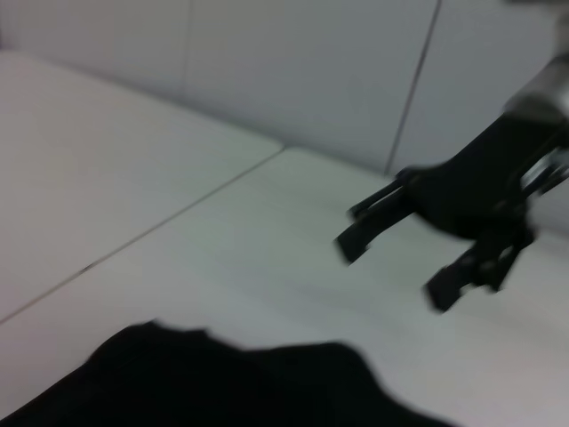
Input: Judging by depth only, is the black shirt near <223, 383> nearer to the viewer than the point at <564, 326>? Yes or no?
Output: yes
